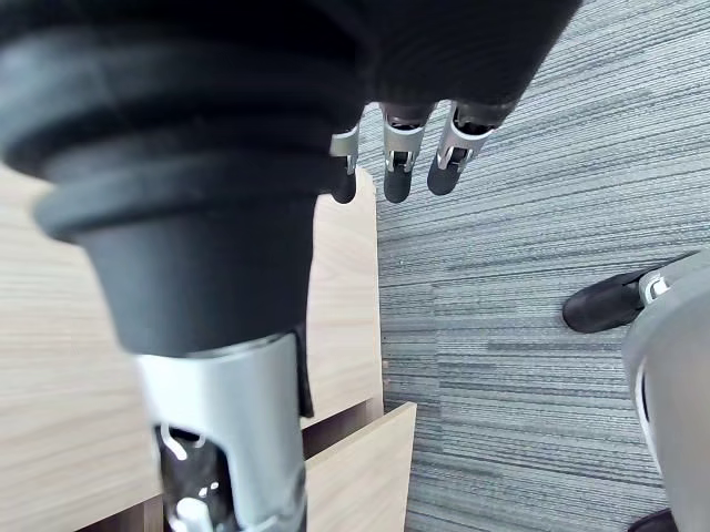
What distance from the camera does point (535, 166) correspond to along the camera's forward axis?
1.873 feet

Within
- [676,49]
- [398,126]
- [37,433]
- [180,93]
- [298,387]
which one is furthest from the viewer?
[676,49]

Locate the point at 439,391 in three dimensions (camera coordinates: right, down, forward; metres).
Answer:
(0.176, 0.211, 0.622)

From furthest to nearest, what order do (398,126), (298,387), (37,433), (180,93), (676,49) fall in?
1. (676,49)
2. (37,433)
3. (398,126)
4. (298,387)
5. (180,93)

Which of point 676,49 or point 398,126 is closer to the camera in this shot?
point 398,126

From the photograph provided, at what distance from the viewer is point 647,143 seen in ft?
1.616

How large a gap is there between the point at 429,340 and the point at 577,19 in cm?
61.2

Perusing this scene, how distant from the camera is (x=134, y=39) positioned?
4.0 centimetres

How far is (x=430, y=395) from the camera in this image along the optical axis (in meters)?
0.630

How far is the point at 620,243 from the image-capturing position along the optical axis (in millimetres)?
499

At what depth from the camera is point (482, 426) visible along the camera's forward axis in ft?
1.902

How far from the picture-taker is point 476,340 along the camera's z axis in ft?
1.955

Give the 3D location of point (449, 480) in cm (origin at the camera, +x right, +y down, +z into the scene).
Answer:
(18.8, 36.4, 59.9)

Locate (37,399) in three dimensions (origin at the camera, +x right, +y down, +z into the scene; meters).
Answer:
(-0.200, 0.079, 0.213)

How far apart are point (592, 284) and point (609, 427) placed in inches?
8.41

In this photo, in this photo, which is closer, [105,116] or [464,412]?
[105,116]

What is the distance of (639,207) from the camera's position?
19.32 inches

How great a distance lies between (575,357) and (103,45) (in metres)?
0.635

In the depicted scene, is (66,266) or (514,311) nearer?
(66,266)

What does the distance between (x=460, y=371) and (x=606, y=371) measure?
0.214m

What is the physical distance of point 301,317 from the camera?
0.066 m

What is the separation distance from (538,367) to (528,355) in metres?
0.023

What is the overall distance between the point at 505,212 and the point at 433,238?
13.4cm
